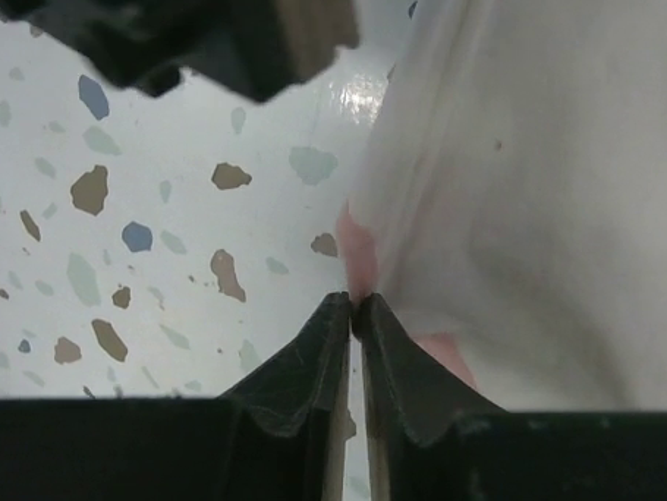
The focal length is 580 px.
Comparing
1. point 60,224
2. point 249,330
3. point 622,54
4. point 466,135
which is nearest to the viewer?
point 622,54

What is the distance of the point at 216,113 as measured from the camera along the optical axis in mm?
176

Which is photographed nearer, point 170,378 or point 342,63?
point 342,63

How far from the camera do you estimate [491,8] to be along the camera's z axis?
0.12 metres

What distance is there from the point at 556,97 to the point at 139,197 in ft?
0.47

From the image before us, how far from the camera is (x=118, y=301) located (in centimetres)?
23.5

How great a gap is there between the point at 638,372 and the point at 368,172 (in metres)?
0.09

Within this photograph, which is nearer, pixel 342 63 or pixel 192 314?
pixel 342 63

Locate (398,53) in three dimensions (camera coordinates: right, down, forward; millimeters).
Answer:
(16, -49, 142)

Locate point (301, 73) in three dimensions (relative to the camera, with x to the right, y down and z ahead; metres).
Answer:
(-0.002, -0.012, 0.040)

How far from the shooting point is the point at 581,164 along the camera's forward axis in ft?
0.42

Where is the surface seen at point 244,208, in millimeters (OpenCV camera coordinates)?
(-28, -13, 185)

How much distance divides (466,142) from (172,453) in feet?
0.39

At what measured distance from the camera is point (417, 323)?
11.8 centimetres

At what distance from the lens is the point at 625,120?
120 mm

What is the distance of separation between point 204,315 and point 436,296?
0.09m

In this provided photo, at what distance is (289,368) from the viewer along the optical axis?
0.312 feet

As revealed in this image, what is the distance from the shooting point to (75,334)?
25.9 centimetres

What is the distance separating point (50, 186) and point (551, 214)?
18.7 cm

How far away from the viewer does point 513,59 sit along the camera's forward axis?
0.13 m

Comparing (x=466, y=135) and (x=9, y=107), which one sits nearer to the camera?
(x=466, y=135)

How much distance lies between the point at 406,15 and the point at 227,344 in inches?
5.16

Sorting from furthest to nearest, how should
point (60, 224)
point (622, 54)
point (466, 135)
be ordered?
point (60, 224) > point (466, 135) > point (622, 54)
